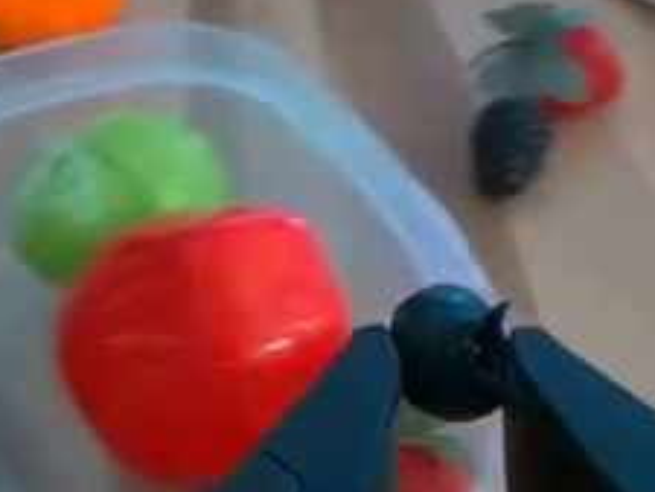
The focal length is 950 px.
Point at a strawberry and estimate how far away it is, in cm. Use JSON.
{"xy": [557, 65], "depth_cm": 26.6}
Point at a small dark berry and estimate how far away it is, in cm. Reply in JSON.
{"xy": [446, 324], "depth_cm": 10.6}
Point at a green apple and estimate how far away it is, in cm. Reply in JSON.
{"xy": [129, 173], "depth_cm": 20.9}
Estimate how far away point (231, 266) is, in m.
0.170
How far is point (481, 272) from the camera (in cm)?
24.2
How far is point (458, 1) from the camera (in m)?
0.325
